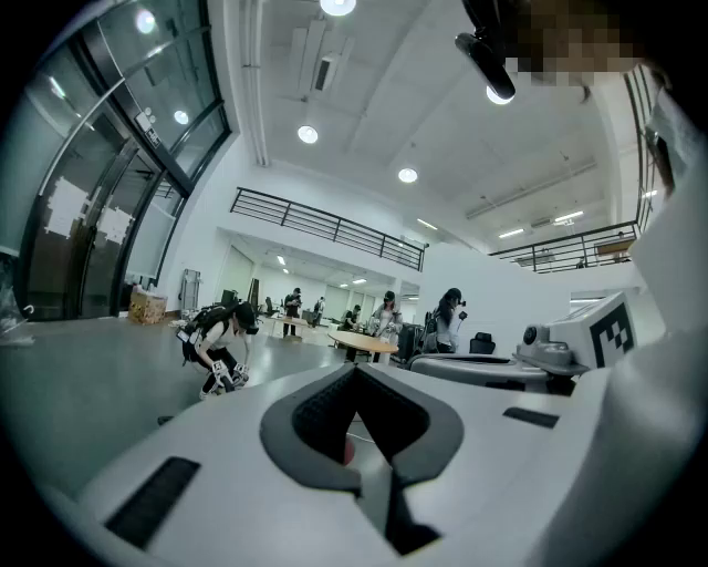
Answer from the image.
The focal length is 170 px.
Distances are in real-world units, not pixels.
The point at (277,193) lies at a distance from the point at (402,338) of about 562cm.
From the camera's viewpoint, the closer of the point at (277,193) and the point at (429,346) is the point at (429,346).
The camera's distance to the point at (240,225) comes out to 396cm.
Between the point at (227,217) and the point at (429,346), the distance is 547cm.
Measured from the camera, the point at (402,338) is 446cm away.
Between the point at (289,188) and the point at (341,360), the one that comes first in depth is the point at (341,360).
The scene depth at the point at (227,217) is 382cm.
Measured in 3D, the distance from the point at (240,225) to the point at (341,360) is 440cm.
